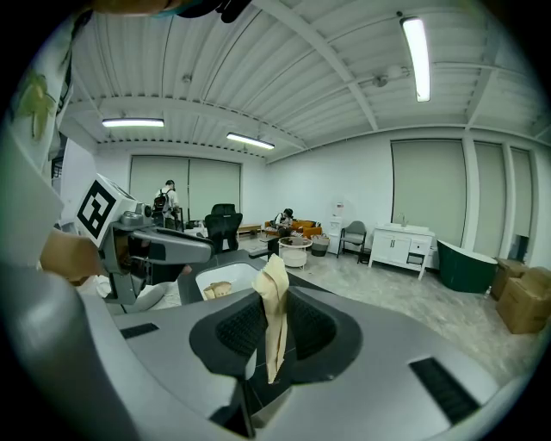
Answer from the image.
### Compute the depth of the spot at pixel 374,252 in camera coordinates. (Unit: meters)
2.162 meters

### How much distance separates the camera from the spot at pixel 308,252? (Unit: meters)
3.229 meters

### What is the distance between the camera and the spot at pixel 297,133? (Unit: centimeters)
318.0 centimeters

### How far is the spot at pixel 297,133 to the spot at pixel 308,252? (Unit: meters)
3.232 meters

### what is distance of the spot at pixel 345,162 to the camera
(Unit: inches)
118.3 inches

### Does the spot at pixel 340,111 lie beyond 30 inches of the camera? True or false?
true

